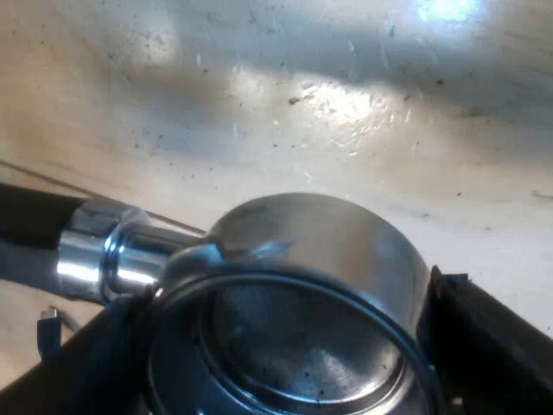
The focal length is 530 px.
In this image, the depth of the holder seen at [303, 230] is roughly 10.3 centimetres.
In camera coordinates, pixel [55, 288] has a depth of 13.1 centimetres.
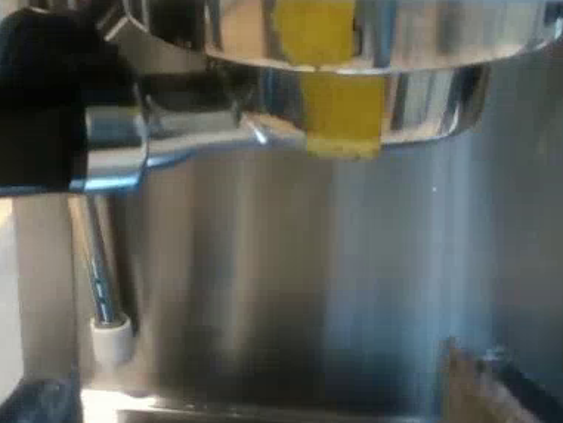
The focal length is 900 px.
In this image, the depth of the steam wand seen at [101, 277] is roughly 28.2 centimetres.
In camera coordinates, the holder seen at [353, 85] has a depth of 17.9 centimetres.
